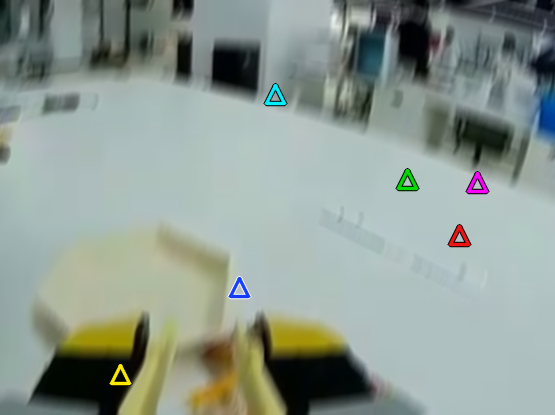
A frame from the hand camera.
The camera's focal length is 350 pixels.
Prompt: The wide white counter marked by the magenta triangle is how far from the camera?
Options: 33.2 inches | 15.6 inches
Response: 33.2 inches

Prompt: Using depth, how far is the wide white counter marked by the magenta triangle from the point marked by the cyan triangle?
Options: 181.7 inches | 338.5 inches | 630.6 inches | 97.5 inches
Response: 97.5 inches

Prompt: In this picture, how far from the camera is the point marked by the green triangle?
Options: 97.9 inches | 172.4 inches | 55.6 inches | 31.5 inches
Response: 31.5 inches

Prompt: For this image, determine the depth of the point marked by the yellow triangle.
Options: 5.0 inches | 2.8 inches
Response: 2.8 inches

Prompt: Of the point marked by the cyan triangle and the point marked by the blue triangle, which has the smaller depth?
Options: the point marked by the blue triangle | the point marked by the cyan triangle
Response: the point marked by the blue triangle

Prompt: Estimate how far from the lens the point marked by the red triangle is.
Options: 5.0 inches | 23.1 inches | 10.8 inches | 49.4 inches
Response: 23.1 inches

